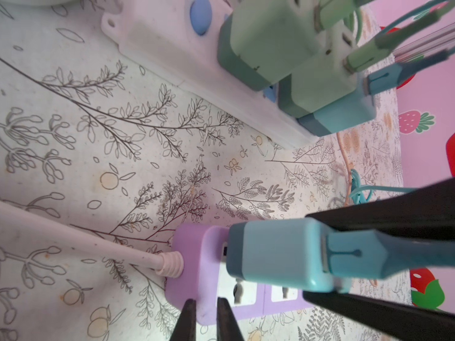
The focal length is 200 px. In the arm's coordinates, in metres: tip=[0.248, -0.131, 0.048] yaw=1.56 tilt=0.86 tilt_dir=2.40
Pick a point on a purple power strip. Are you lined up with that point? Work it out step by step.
Purple power strip: pixel (196, 253)
Going straight down, the gripper lands at: (209, 305)
Gap right in the image ≈ -0.003 m
Gap up in the image ≈ 0.022 m
Image right, in the arm's axes = (cos(yaw), sin(yaw)) = (cos(1.56), sin(1.56)) = (0.011, 1.000)
Image up, in the arm's axes = (-sin(yaw), cos(yaw)) = (-1.000, 0.011)
Move = gap right * image right + gap up * image up = -0.003 * (0.011, 1.000) + 0.022 * (-1.000, 0.011) = (-0.022, -0.003) m
Target = tip + move = (0.248, -0.131) + (-0.022, -0.003) = (0.226, -0.134) m
Length of the move = sqrt((-0.022)^2 + (-0.003)^2) = 0.022 m
Lined up (within 0.02 m)? 0.022 >= 0.02, so no
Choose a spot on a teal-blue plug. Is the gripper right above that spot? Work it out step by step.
Teal-blue plug: pixel (278, 253)
Going straight down, the gripper lands at: (209, 305)
Gap right in the image ≈ 0.010 m
Gap up in the image ≈ 0.025 m
Image right, in the arm's axes = (cos(yaw), sin(yaw)) = (cos(1.56), sin(1.56)) = (0.011, 1.000)
Image up, in the arm's axes = (-sin(yaw), cos(yaw)) = (-1.000, 0.011)
Move = gap right * image right + gap up * image up = 0.010 * (0.011, 1.000) + 0.025 * (-1.000, 0.011) = (-0.025, 0.010) m
Target = tip + move = (0.248, -0.131) + (-0.025, 0.010) = (0.223, -0.121) m
Length of the move = sqrt((-0.025)^2 + 0.010^2) = 0.027 m
Lined up (within 0.02 m)? 0.027 >= 0.02, so no
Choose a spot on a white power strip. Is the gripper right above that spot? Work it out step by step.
White power strip: pixel (170, 63)
Going straight down, the gripper lands at: (209, 305)
Gap right in the image ≈ -0.014 m
Gap up in the image ≈ 0.119 m
Image right, in the arm's axes = (cos(yaw), sin(yaw)) = (cos(1.56), sin(1.56)) = (0.011, 1.000)
Image up, in the arm's axes = (-sin(yaw), cos(yaw)) = (-1.000, 0.011)
Move = gap right * image right + gap up * image up = -0.014 * (0.011, 1.000) + 0.119 * (-1.000, 0.011) = (-0.119, -0.013) m
Target = tip + move = (0.248, -0.131) + (-0.119, -0.013) = (0.129, -0.144) m
Length of the move = sqrt((-0.119)^2 + (-0.013)^2) = 0.120 m
Lined up (within 0.02 m)? 0.120 >= 0.02, so no
